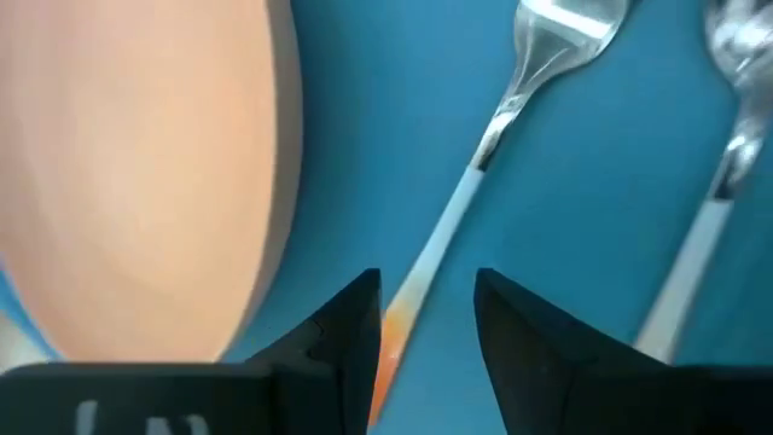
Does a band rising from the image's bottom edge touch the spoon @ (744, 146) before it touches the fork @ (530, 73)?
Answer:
yes
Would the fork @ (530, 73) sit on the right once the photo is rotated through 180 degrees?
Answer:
no
